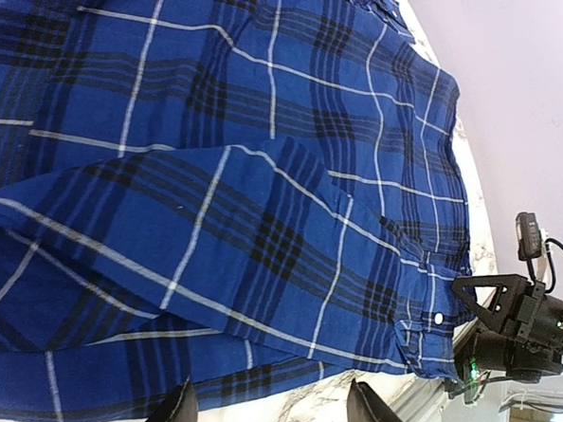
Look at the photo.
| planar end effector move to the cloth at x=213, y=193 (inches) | left by 1.3, up by 1.2 |
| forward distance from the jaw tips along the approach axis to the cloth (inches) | 4.6 |
